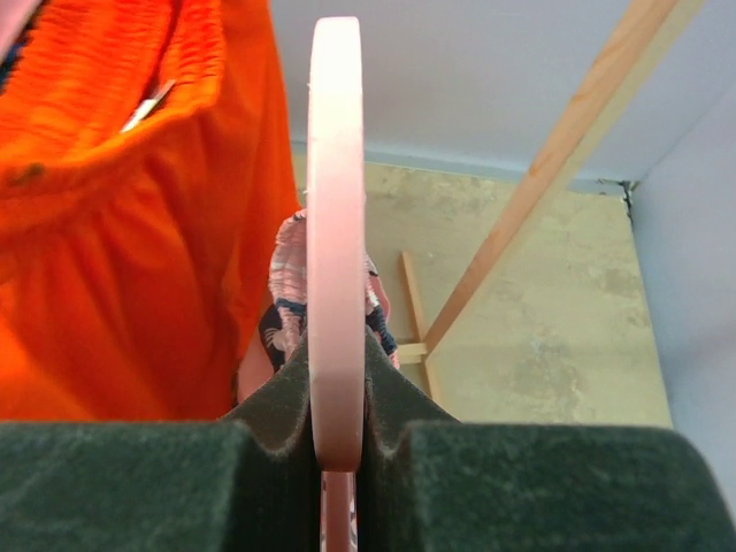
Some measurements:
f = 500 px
Q1. When you look at this picture and think about how far things are from the camera, which would you say is nearer, the surface at column 393, row 58 or the surface at column 504, row 251?
A1. surface at column 504, row 251

Q2. Estimate how far the surface at column 664, row 212 lies from the surface at column 393, row 58 in the physical scene. (in centimeters) A rough figure will do. Just the number.
A2. 44

Q3. How far into the scene is the surface at column 90, row 159, counting from the camera? (in centimeters) A rough figure will do. Just the number.
A3. 16

Q4. Distance of the surface at column 154, row 313 from the lens? (in centimeters) A rough figure will do. Just the number.
A4. 25

Q5. What depth does the camera see the surface at column 664, row 212 at? (in centimeters) A rough figure will do. Just the number.
A5. 73

Q6. Compare the depth of the surface at column 401, row 155 and the surface at column 588, row 436; which is closer to the camera?
A6. surface at column 588, row 436

Q7. how far between the surface at column 154, row 313 and the surface at column 90, row 159
(in centimeters) A rough figure will do. Just the number.
A7. 11

